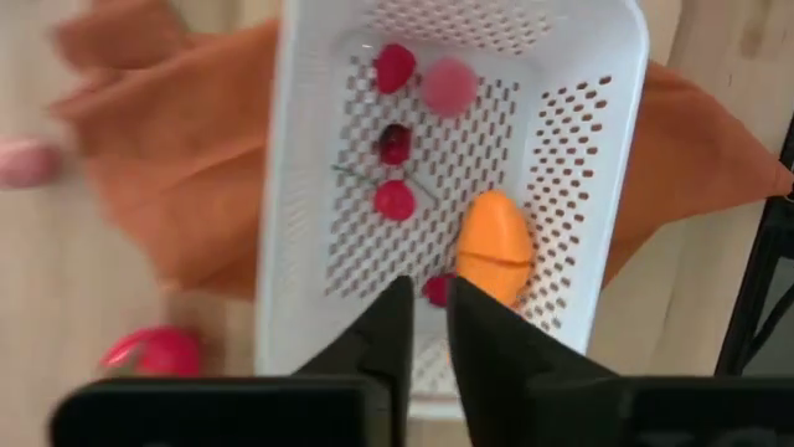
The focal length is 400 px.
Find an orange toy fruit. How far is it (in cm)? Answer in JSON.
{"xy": [494, 242], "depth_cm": 22.4}
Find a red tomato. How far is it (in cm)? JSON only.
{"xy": [158, 352], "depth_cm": 23.3}
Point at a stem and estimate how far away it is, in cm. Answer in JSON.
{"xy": [410, 175], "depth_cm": 24.8}
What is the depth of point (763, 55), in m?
0.257
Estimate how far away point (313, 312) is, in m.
0.261
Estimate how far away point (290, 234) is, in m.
0.197
